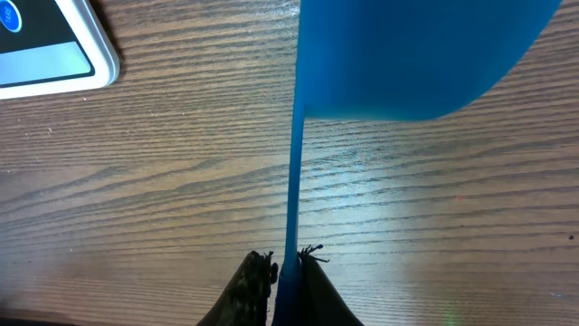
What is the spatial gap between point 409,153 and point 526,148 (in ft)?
0.170

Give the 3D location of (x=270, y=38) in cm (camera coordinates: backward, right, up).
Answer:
(-13.4, -0.8, 5.7)

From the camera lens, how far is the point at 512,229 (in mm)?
160

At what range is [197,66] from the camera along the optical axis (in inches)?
5.83

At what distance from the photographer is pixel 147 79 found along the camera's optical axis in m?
0.157

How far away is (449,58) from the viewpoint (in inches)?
4.78

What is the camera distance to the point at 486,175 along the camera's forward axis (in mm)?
147

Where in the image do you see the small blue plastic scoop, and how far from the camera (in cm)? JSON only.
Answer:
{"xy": [408, 62], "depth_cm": 12.4}

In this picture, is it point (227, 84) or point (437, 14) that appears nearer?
point (437, 14)

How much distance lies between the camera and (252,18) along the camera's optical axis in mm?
132

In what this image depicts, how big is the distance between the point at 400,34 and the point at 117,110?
156 millimetres

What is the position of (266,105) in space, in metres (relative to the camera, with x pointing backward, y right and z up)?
(-0.152, -0.011, 0.029)

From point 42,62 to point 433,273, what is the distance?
252mm

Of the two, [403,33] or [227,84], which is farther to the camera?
[227,84]

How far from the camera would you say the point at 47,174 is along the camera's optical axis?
0.212 m

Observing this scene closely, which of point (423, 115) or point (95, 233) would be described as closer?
point (423, 115)

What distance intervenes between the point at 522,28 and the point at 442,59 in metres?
0.029

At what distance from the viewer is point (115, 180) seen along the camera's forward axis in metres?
0.202
